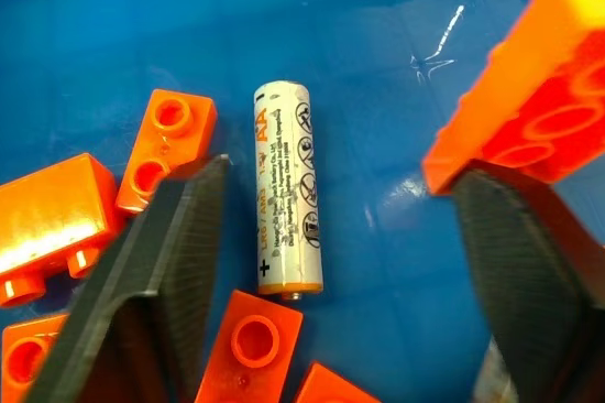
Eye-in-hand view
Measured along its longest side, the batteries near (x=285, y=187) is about five centimetres.
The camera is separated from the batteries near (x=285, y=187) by ten centimetres.
